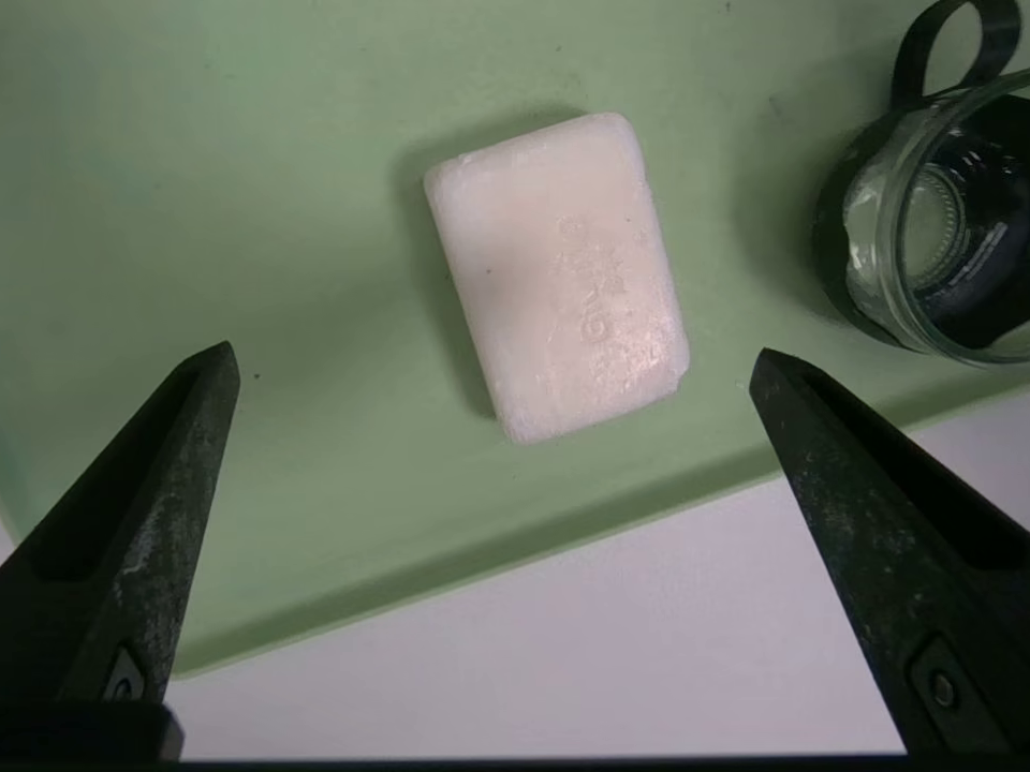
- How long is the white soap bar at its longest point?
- Approx. 84 millimeters
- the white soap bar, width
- Approx. 59 millimeters
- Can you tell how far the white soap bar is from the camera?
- Approx. 194 millimeters
